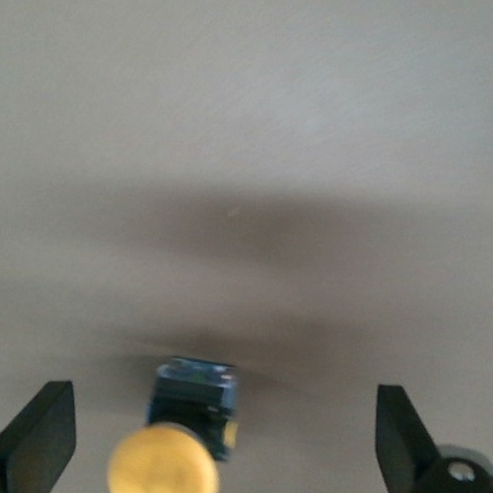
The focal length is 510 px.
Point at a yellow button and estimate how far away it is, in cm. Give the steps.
Pixel: (162, 471)
Edge pixels: (108, 476), (218, 476)
Size in the image = 218 - 108 = 110 px
Physical size ~ 3.9 cm
Depth = focal length * physical size / size in the image = 510 * 3.9 / 110 = 18.1 cm
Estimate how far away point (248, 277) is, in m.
0.25
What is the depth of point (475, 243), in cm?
24.5
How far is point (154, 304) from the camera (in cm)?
25.7
